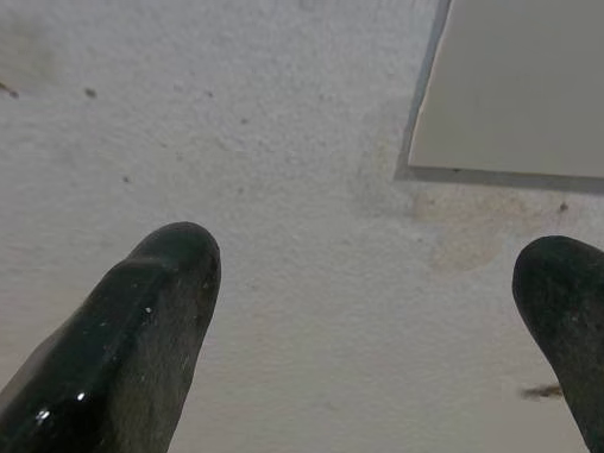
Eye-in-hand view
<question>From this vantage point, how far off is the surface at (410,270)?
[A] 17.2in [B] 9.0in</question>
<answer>B</answer>
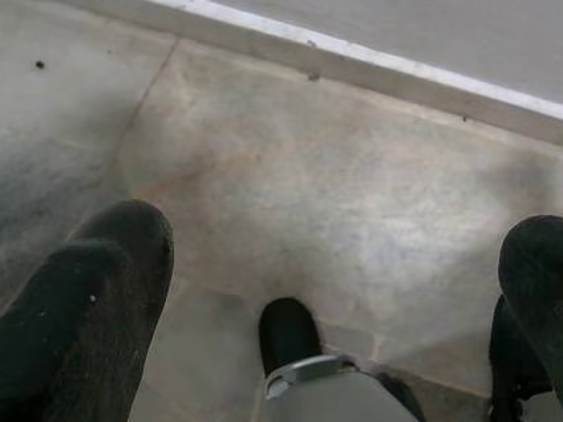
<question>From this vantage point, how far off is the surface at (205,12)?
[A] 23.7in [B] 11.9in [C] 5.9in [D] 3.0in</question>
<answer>A</answer>
